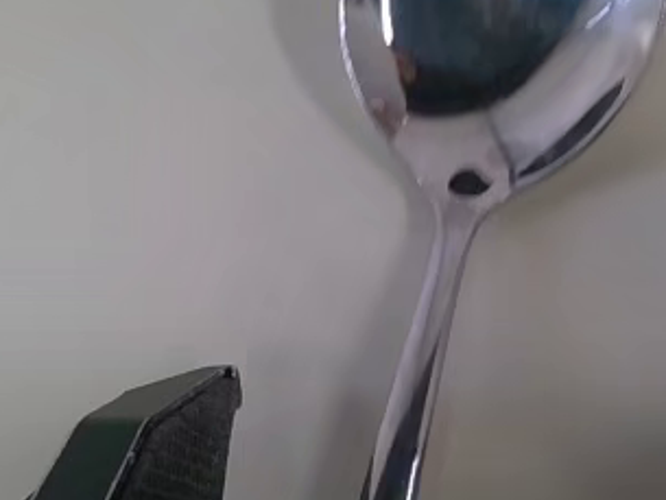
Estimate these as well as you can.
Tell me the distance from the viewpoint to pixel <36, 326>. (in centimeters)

12.1

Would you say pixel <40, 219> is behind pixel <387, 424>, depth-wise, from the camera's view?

Yes

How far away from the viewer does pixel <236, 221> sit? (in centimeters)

12.3

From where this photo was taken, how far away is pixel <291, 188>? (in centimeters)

12.4

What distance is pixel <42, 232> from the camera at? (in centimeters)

12.8

